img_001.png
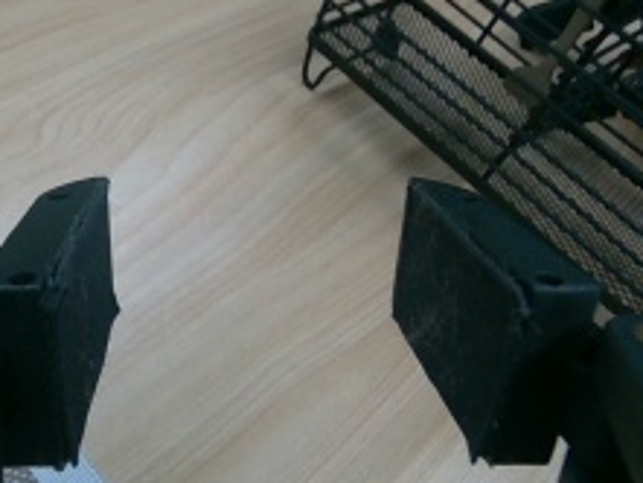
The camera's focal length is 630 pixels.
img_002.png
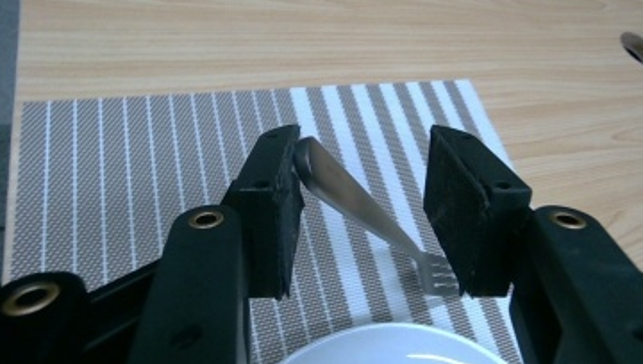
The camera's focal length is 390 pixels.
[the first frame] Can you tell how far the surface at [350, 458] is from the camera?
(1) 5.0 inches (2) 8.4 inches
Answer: 2
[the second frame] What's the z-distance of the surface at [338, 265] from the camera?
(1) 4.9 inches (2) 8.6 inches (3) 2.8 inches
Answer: 2
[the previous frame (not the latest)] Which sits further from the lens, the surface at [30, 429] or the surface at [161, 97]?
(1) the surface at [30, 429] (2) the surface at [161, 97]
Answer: 2
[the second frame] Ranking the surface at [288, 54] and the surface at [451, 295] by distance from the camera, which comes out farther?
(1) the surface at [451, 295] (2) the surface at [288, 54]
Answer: 2
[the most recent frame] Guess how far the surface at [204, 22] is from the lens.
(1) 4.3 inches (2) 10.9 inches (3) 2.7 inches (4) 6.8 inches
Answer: 2
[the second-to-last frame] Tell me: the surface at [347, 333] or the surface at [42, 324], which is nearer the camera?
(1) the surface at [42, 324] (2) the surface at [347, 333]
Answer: 1
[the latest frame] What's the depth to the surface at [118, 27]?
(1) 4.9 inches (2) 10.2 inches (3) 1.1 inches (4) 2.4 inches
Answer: 2
